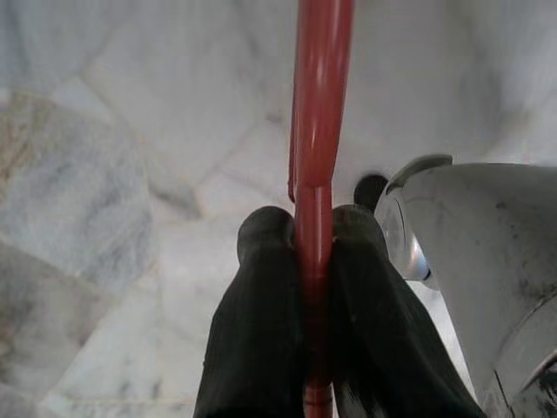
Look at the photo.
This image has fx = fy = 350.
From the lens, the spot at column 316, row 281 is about 2.8in away.
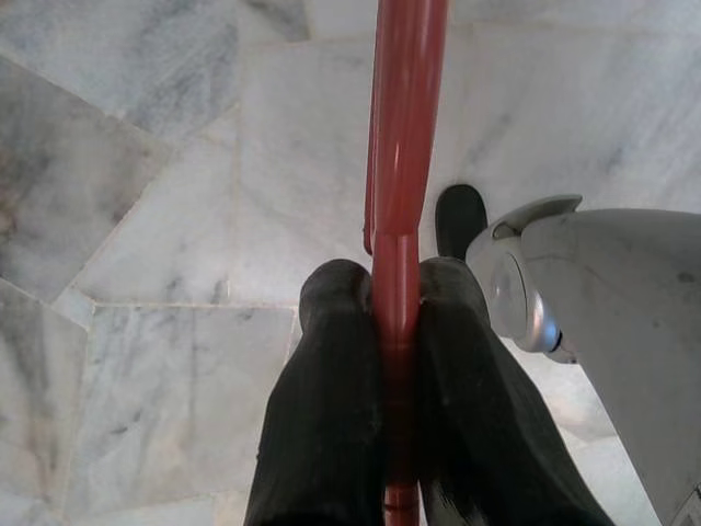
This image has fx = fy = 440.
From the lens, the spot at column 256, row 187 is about 25.4in away.
